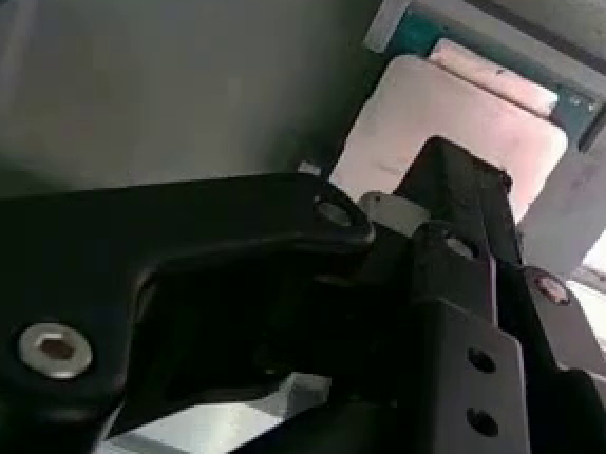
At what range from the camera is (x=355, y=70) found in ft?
0.617

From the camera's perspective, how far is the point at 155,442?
0.271m

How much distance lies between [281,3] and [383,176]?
0.142 ft

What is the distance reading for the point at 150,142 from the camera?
20.5cm

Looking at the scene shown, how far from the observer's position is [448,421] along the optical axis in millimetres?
82

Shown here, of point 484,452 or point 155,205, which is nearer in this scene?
point 484,452

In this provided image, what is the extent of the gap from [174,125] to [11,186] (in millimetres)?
47

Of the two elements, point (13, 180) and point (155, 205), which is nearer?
point (155, 205)

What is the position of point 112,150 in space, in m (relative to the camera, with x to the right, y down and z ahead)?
(-0.045, -0.018, 0.207)

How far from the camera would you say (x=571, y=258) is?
206mm

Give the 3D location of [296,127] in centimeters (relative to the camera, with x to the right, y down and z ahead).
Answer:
(-0.1, -2.3, 19.7)

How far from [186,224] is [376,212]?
0.154 feet

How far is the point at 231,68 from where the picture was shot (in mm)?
192

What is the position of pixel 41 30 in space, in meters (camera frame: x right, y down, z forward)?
(-0.058, -0.044, 0.194)

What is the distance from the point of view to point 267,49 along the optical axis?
0.619ft

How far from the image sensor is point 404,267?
12.0 centimetres

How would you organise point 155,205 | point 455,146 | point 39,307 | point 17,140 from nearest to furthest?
point 39,307 < point 155,205 < point 455,146 < point 17,140

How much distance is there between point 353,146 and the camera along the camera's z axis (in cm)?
18.1

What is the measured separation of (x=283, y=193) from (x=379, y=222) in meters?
0.024

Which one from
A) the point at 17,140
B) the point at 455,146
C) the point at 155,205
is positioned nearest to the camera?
the point at 155,205

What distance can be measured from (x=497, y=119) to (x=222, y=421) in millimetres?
136

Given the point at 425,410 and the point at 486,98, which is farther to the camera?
the point at 486,98
